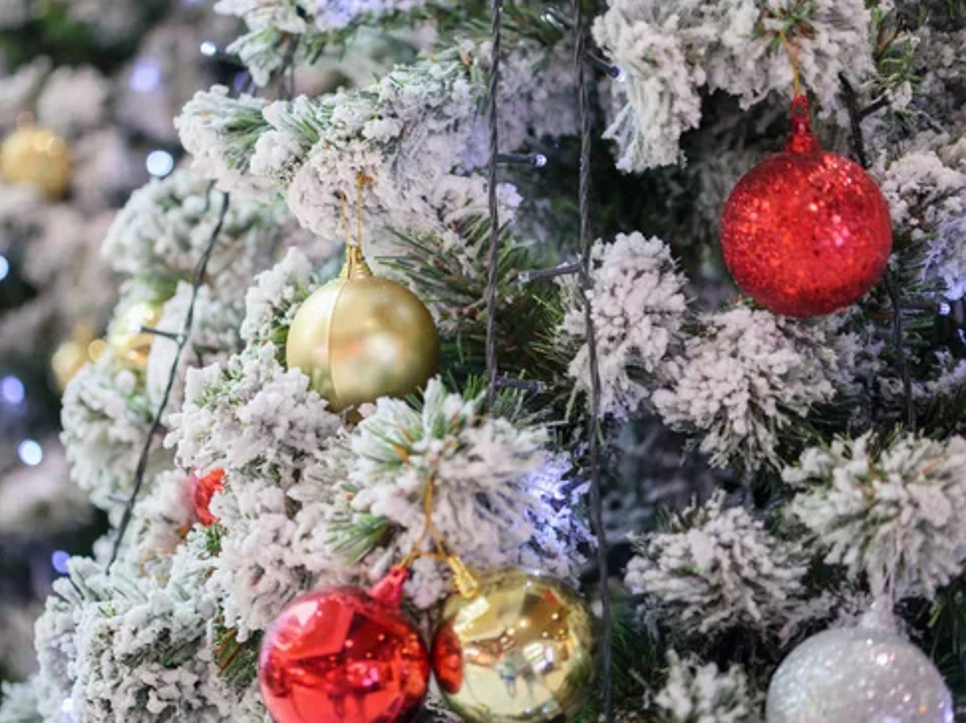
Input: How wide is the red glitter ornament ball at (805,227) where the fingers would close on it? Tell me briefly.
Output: The real width of the red glitter ornament ball at (805,227) is roughly 0.06 meters.
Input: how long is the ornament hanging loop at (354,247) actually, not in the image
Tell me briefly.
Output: The overall length of the ornament hanging loop at (354,247) works out to 0.04 meters.
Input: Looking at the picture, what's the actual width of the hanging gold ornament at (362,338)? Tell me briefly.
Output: To grasp the hanging gold ornament at (362,338), the gripper must open about 0.06 meters.
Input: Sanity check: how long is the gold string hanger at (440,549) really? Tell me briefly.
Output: The longest side of the gold string hanger at (440,549) is approximately 0.04 meters.
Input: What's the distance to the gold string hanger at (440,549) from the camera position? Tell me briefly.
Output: Measured from the camera, the gold string hanger at (440,549) is 0.60 meters away.
